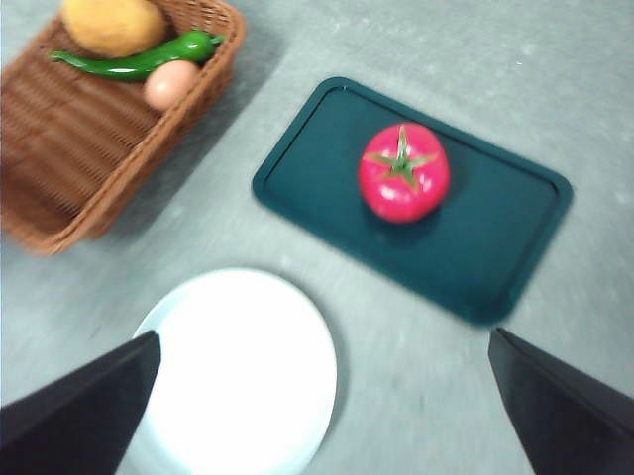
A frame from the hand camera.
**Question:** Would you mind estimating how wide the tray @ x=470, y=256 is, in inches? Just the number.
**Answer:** 6.2

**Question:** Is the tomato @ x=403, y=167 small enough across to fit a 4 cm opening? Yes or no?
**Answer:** No

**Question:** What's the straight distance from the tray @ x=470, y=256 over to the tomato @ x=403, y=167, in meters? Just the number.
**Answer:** 0.105

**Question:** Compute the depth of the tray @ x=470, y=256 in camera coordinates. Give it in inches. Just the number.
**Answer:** 15.6

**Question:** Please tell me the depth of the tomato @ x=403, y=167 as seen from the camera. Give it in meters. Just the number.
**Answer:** 0.357

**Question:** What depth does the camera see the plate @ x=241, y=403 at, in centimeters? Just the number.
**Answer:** 38.0

